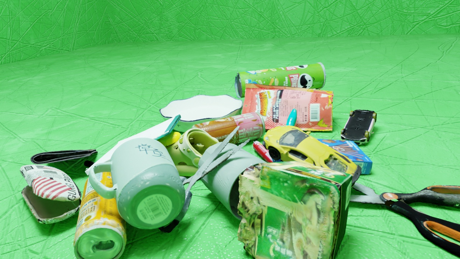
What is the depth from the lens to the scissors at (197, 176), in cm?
45.6
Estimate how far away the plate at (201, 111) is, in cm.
82.8
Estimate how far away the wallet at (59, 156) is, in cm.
62.6
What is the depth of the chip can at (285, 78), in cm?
88.4
